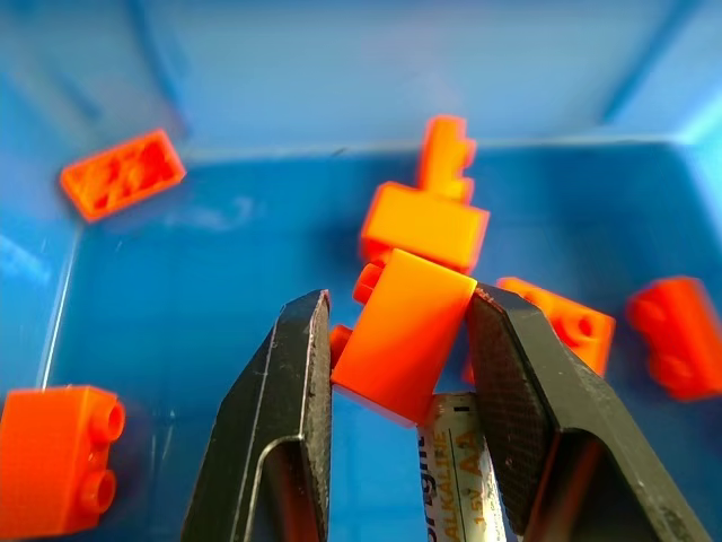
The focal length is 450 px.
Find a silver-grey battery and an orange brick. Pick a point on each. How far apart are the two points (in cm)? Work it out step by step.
Silver-grey battery: at (463, 507), depth ≈ 7.6 cm
Orange brick: at (392, 358), depth ≈ 8.7 cm
Gap across the image ≈ 2.6 cm
Depth gap = 8.7 - 7.6 = 1.1 cm
Straight-line distance = √(gap across the image² + depth gap²) = √(2.6² + 1.1²) = 2.8 cm
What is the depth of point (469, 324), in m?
0.098
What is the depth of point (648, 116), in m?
0.151
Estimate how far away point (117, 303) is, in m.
0.131
